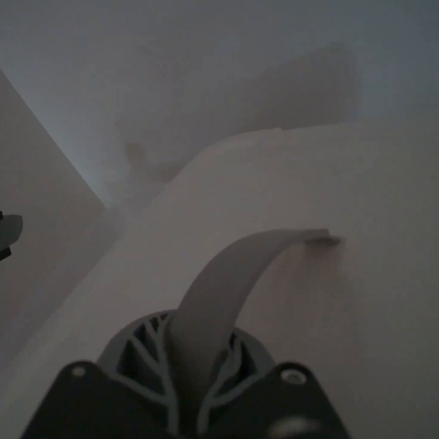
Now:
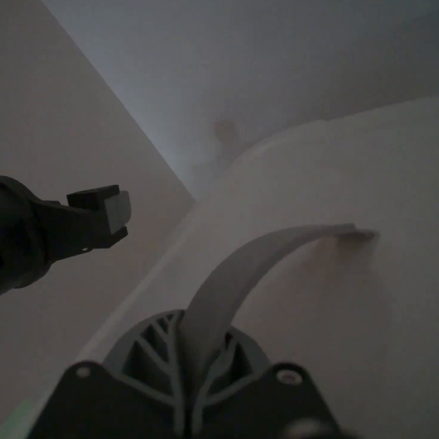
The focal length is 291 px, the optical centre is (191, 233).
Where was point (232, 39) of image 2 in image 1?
[135, 70]
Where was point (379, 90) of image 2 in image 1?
[263, 125]
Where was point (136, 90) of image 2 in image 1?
[50, 107]
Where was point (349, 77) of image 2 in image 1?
[236, 113]
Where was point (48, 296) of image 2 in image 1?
out of view
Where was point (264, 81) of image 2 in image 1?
[164, 111]
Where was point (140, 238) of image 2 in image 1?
[48, 250]
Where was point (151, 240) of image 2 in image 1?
[60, 252]
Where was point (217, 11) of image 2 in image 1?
[121, 44]
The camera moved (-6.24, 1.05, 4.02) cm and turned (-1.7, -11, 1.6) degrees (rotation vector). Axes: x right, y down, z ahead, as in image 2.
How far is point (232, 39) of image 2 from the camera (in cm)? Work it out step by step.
Match in image 1: (135, 70)
Lens distortion: too large to triangulate
Depth ≈ 35.0 cm
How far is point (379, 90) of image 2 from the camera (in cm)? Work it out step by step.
Match in image 1: (263, 125)
Lens distortion: too large to triangulate
Depth ≈ 32.2 cm
